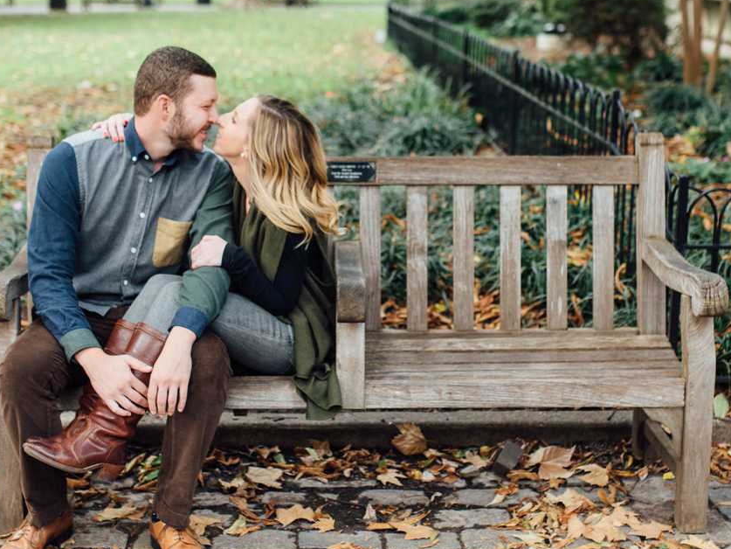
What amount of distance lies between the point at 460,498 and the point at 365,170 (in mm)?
1172

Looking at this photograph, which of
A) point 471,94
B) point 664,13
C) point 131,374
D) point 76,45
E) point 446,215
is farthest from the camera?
point 76,45

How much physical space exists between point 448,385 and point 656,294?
0.96 meters

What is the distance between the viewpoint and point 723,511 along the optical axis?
161 inches

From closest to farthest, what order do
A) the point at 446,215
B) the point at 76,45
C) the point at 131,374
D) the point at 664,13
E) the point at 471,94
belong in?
the point at 131,374
the point at 446,215
the point at 471,94
the point at 664,13
the point at 76,45

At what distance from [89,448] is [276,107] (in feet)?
3.95

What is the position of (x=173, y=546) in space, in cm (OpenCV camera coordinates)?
(-56, 79, 361)

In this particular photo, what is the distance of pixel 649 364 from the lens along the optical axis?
159 inches

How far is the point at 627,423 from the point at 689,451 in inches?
31.2

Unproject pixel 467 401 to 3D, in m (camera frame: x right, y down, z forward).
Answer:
(0.32, 0.40, 3.83)

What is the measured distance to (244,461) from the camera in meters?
4.51

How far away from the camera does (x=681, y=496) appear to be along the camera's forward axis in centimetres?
390

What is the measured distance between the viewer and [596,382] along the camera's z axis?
386cm

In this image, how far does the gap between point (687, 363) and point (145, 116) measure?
1.86m

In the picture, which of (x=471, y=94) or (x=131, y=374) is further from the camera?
(x=471, y=94)

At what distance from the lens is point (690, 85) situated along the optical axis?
35.5 ft

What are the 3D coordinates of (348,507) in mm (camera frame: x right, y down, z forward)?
(-58, 781, 4147)

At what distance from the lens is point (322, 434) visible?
4.60m

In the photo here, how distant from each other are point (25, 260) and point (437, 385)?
4.59ft

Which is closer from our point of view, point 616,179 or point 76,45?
point 616,179

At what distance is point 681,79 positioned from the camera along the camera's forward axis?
11898 millimetres

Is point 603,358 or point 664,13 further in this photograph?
point 664,13

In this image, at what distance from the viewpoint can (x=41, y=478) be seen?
3696 millimetres
